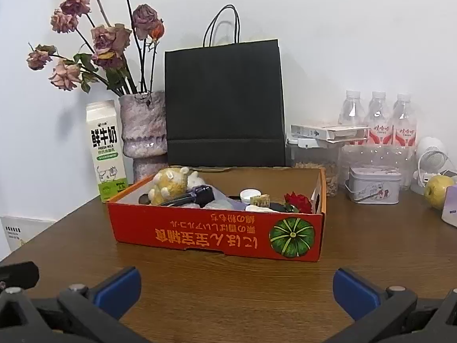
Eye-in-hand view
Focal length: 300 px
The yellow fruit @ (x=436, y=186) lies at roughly 48 centimeters from the camera.
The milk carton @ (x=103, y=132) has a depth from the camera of 60 centimeters.
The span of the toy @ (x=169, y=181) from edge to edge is 5 centimeters.
